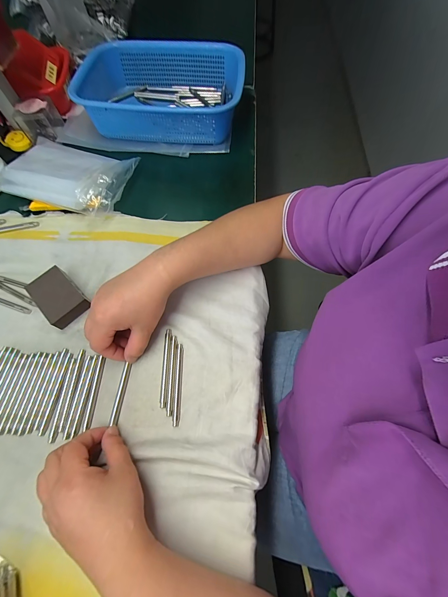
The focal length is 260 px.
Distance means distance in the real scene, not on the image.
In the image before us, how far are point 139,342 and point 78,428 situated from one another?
0.117 m

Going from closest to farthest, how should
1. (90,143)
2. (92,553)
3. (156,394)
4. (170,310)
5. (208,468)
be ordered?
(92,553) → (208,468) → (156,394) → (170,310) → (90,143)

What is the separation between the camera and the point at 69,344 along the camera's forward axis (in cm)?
34.2

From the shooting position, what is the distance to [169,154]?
1.580ft

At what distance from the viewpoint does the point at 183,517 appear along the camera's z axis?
0.262m

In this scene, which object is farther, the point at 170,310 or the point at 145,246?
the point at 145,246

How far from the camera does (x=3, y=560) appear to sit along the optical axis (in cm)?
25.6

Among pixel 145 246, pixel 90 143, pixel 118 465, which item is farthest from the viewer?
pixel 90 143

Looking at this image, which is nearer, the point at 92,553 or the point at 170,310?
the point at 92,553

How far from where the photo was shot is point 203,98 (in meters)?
0.539

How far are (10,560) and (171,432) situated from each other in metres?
0.189

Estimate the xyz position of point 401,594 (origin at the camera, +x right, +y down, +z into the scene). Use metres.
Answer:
(0.114, 0.190, 0.167)

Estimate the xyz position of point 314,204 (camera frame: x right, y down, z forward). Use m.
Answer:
(0.103, -0.108, 0.297)

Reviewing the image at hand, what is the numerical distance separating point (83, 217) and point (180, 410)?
34.1cm

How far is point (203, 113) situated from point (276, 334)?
0.414m

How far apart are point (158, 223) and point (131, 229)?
43 millimetres

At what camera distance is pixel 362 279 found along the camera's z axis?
0.784ft

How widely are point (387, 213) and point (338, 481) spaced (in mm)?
231

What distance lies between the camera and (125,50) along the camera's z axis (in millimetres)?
528

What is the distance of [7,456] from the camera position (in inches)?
11.45

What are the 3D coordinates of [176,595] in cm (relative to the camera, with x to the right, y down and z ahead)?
(-3.6, 22.7, 19.8)

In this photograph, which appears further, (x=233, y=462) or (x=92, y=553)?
(x=233, y=462)

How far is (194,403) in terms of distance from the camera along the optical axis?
302 mm
